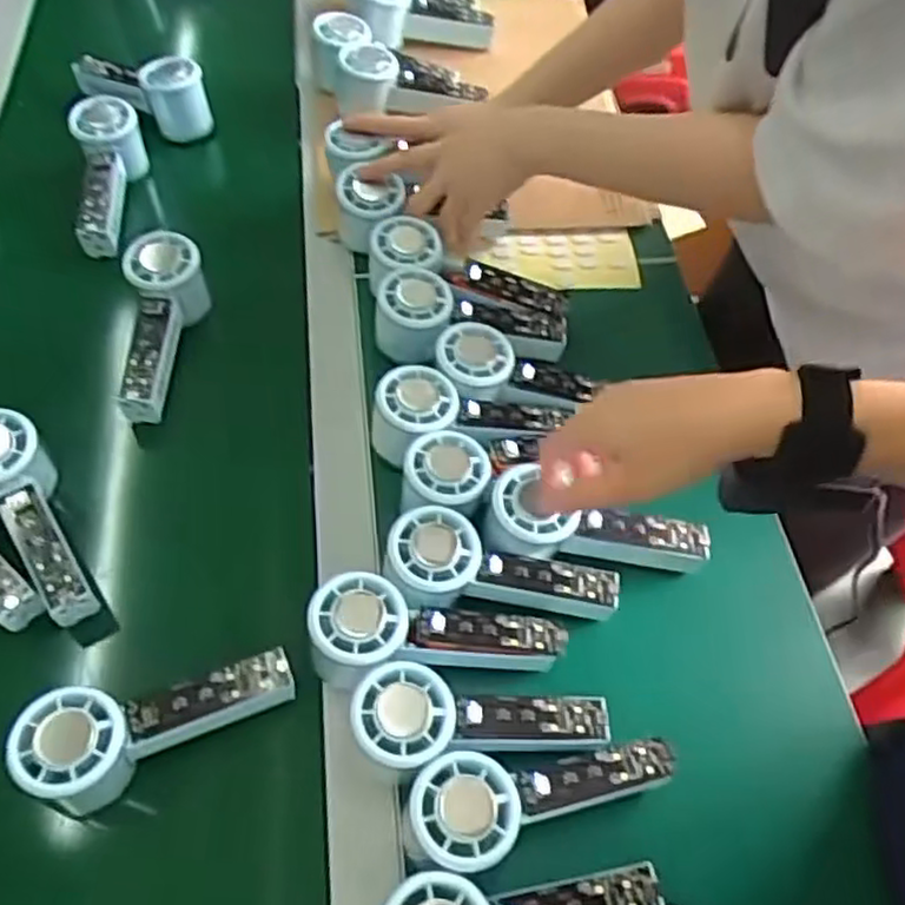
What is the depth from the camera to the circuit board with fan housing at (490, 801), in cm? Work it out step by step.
Edge pixels: (407, 799), (668, 782)
Actual span across the line of sight: about 14.0 cm
Span in the image = sqrt((668 - 407)^2 + (799 - 782)^2) = 262 px
Focal length: about 800 px
Distance from the camera = focal length * actual span / span in the image = 800 * 14.0 / 262 = 42.7 cm
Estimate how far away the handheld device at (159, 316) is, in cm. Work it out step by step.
Edge pixels: (162, 230), (158, 424)
Actual span across the line of sight: about 15.1 cm
Span in the image = sqrt((162 - 158)^2 + (424 - 230)^2) = 194 px
Distance from the camera = focal length * actual span / span in the image = 800 * 15.1 / 194 = 62.3 cm
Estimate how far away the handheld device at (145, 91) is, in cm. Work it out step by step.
Edge pixels: (79, 88), (206, 91)
Actual span across the line of sight: about 12.3 cm
Span in the image = sqrt((206 - 79)^2 + (91 - 88)^2) = 127 px
Distance from the camera = focal length * actual span / span in the image = 800 * 12.3 / 127 = 77.5 cm
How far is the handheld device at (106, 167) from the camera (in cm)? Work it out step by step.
Edge pixels: (100, 94), (113, 258)
Actual span across the line of sight: about 14.8 cm
Span in the image = sqrt((113 - 100)^2 + (258 - 94)^2) = 165 px
Distance from the camera = focal length * actual span / span in the image = 800 * 14.8 / 165 = 71.8 cm
